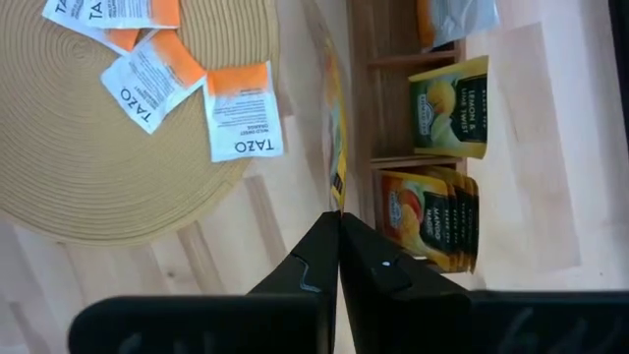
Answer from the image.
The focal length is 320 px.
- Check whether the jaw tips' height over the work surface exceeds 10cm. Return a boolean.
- True.
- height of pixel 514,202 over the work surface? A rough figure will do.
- About 0cm.
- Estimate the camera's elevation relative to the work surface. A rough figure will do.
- About 29cm.
